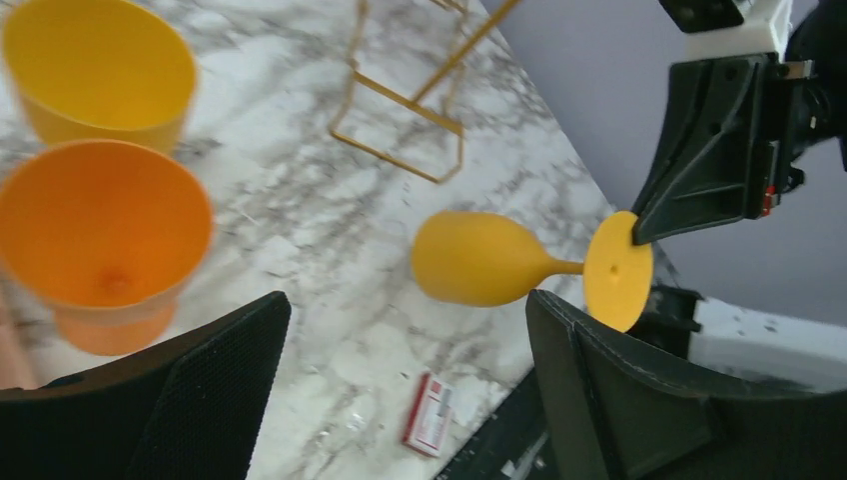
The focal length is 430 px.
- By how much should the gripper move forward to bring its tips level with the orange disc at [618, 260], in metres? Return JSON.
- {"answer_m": 0.080}
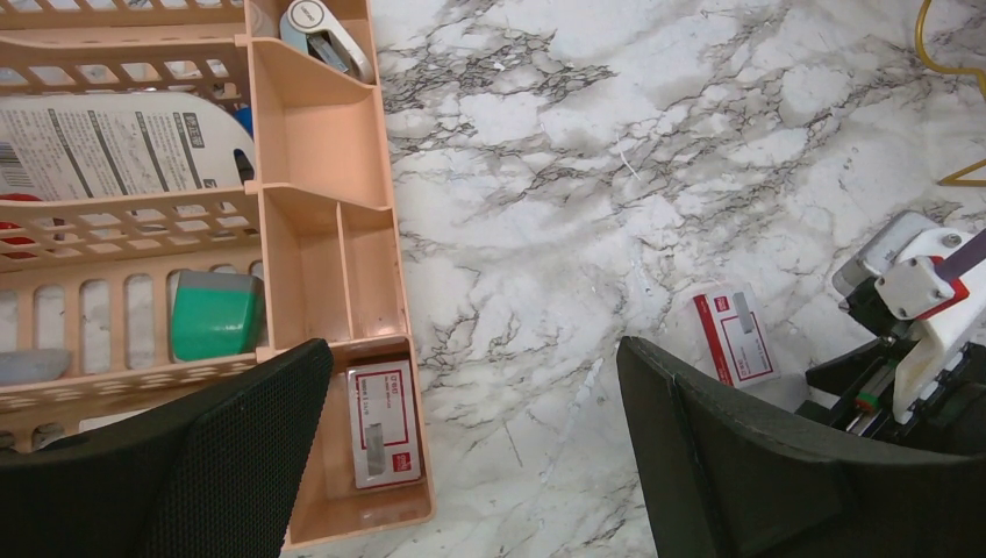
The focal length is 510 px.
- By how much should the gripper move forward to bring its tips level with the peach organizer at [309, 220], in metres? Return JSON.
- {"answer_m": 0.131}
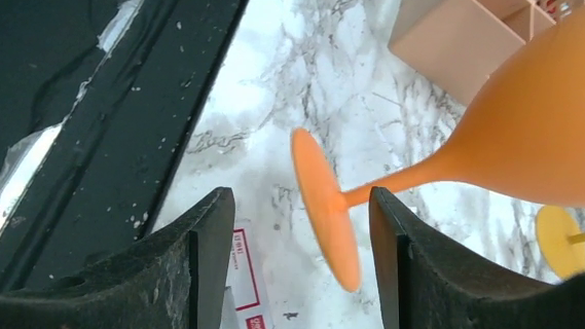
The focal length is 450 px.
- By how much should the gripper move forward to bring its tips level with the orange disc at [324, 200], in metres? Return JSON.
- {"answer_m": 0.011}
